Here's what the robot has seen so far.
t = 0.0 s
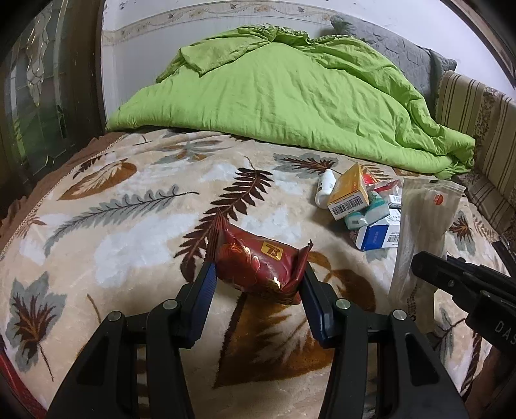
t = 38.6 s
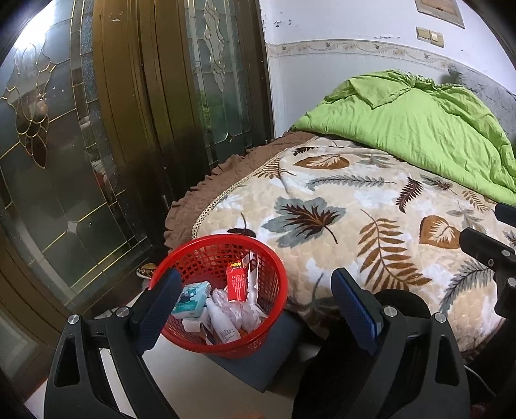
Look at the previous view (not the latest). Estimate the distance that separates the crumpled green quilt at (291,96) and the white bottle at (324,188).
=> About 34.3 centimeters, straight-line.
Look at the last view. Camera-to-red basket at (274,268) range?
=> Roughly 29.0 centimeters.
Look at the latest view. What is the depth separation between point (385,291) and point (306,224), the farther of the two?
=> 14.1 centimeters farther.
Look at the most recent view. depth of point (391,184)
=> Approximately 42.8 centimeters.
